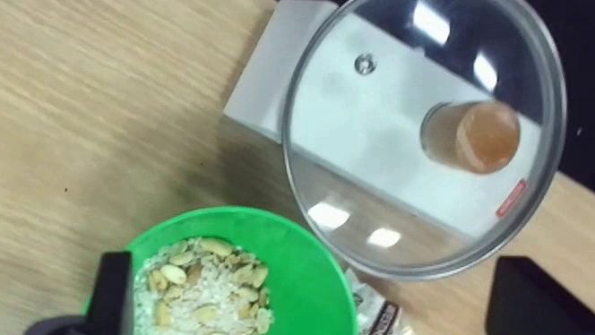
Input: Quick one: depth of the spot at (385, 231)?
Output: about 45.3 centimeters
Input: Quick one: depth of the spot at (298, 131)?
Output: about 36.4 centimeters
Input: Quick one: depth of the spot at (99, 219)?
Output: about 38.2 centimeters
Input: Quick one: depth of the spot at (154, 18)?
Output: about 38.1 centimeters
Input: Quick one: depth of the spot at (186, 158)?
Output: about 40.0 centimeters
